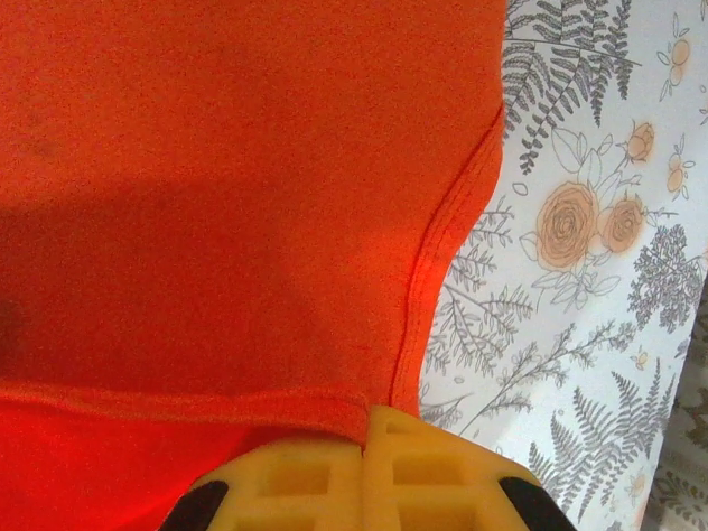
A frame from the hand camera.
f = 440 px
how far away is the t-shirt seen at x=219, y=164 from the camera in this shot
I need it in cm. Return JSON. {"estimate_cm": 11.8}
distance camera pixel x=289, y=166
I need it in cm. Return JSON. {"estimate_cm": 12.6}
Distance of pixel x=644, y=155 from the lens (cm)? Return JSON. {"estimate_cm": 20.8}
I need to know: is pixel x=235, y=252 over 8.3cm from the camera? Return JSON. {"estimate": true}
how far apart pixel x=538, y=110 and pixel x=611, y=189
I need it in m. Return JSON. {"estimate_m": 0.063}
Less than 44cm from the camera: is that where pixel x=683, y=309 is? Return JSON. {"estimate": true}
